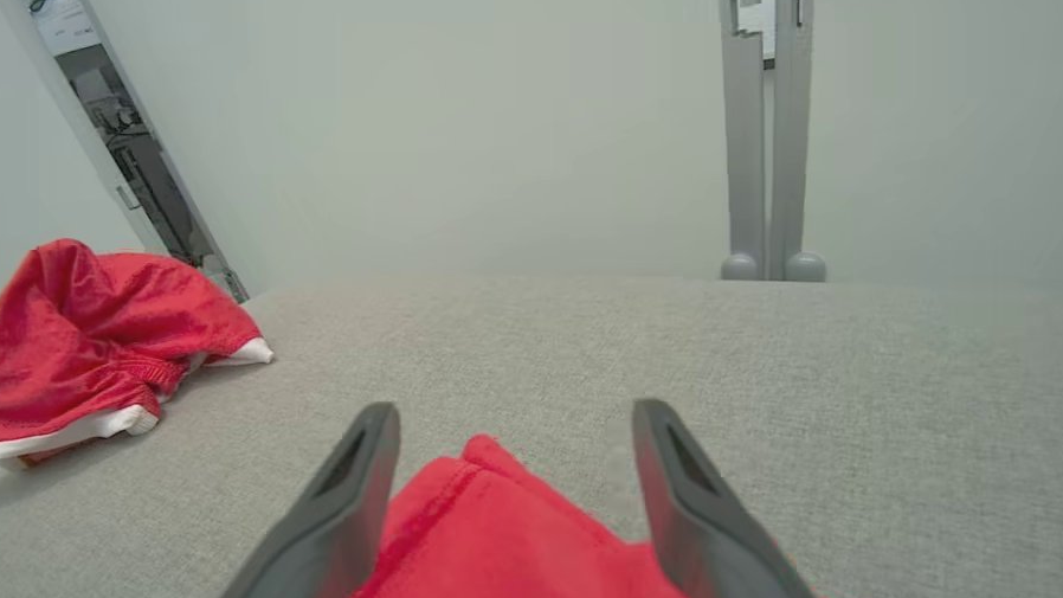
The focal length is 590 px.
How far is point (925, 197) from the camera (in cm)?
55.3
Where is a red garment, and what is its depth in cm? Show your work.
Pixel: (107, 321)
Opposite edges: (64, 239), (103, 435)
Size in pixels = √((103 − 64)² + (435 − 239)²) = 200 px
True size ≈ 13.9 cm
Depth = focal length × true size / size in pixels = 590 × 13.9 / 200 = 41.0 cm
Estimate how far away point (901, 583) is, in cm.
18.6
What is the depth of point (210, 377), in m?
0.453
